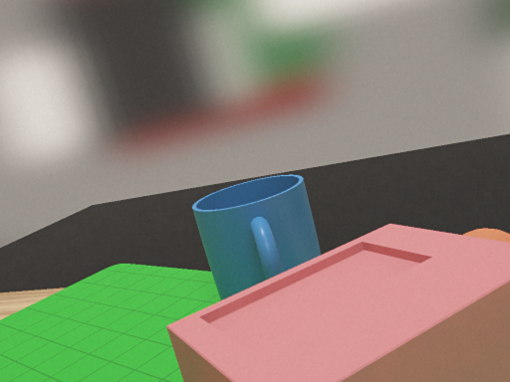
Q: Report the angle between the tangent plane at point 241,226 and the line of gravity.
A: 0 deg
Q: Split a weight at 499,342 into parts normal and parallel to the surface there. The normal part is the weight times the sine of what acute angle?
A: 0 deg
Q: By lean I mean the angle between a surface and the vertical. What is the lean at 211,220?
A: 0 deg
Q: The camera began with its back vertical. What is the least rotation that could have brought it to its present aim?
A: 11 deg
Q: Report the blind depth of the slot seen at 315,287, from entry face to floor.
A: 4mm
